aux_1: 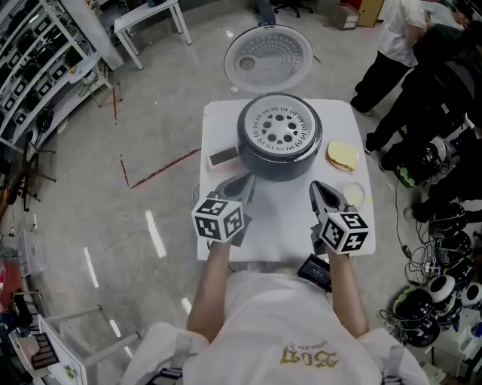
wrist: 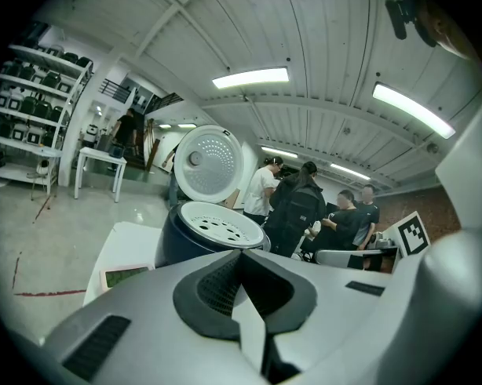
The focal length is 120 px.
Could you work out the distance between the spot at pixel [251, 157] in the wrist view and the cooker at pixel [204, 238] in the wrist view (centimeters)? 396.9 centimeters.
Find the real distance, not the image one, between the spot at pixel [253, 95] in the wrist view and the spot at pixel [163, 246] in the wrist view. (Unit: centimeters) 274.8 centimeters.
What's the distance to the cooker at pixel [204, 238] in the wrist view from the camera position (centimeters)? 19.2 centimeters.
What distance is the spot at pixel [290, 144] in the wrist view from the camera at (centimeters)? 343.2 centimeters.
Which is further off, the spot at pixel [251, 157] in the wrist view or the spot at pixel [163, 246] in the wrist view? The spot at pixel [251, 157] in the wrist view.
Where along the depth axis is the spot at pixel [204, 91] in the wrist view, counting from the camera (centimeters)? 227.5 centimeters.
